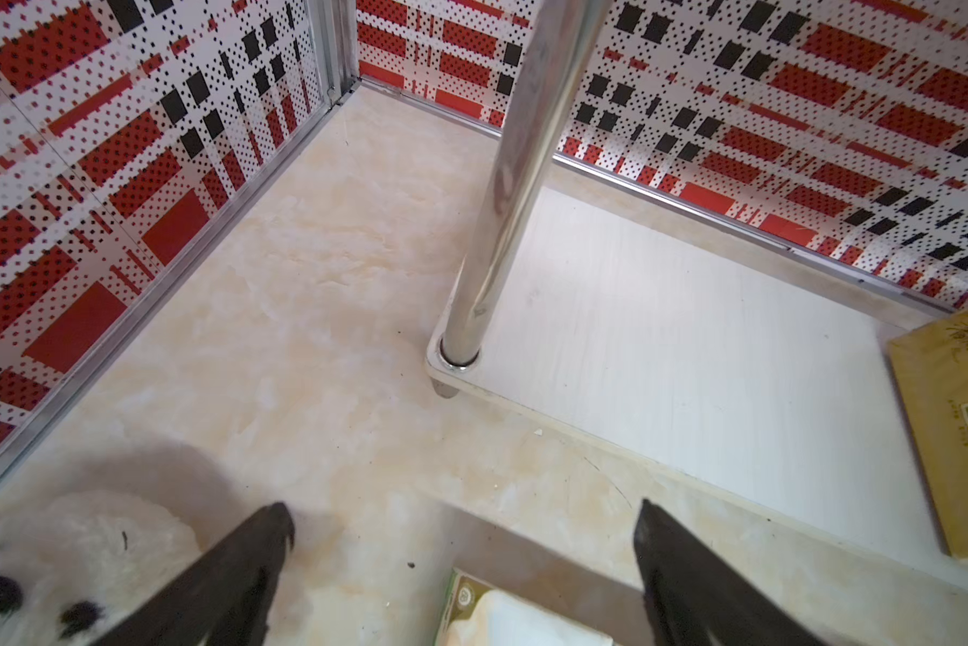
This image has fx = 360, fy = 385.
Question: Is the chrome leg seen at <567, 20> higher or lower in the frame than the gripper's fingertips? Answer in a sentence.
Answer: In the frame, the chrome leg seen at <567, 20> appears higher than the gripper's fingertips.

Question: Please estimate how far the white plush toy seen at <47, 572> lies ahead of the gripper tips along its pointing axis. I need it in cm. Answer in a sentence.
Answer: Counting only the direction the gripper points, the white plush toy seen at <47, 572> is ahead of the jaw tips by 2.9cm.

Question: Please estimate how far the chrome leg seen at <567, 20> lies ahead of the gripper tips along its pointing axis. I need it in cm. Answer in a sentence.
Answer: Counting only the direction the gripper points, the chrome leg seen at <567, 20> is ahead of the jaw tips by 4.0cm.

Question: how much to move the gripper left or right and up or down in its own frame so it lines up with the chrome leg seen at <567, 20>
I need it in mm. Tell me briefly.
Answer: Move the gripper 25mm to the right and 107mm up.

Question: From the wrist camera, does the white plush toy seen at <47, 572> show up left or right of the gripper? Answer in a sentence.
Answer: To bring the tool in line with the white plush toy seen at <47, 572>, nudge it left.

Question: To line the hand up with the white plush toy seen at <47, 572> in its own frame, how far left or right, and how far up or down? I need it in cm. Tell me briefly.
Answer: You'd move 17.3cm to the left and 7.1cm down.

